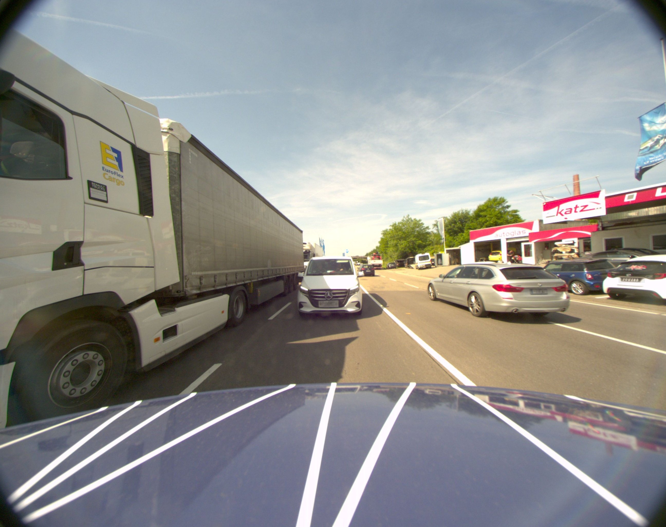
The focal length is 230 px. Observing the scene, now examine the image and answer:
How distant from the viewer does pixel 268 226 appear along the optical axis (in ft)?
29.2

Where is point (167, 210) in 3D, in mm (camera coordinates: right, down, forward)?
(-2656, -891, 3726)

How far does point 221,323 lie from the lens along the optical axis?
5241 millimetres

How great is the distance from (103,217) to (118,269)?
0.61 metres

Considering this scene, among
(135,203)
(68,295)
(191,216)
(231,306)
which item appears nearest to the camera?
(68,295)

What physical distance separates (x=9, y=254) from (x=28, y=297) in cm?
36

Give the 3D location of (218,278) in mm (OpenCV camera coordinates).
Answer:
(-2532, 264, 5113)

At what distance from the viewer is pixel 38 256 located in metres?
2.05

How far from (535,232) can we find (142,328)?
103ft

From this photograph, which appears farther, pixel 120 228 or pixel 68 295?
pixel 120 228

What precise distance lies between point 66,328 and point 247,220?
502cm

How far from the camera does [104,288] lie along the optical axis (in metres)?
2.62

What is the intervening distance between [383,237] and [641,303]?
70.1 m

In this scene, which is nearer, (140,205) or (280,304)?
(140,205)

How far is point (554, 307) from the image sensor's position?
14.2ft

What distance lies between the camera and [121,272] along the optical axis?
2.86m

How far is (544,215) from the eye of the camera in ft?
54.8

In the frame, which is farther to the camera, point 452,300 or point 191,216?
point 452,300

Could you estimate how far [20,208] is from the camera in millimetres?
1950

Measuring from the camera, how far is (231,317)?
18.7 ft

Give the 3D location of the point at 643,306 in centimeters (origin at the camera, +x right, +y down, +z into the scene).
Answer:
(1016, 134, 770)

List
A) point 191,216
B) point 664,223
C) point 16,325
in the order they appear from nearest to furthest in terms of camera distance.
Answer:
1. point 16,325
2. point 191,216
3. point 664,223

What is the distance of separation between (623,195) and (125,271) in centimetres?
2208
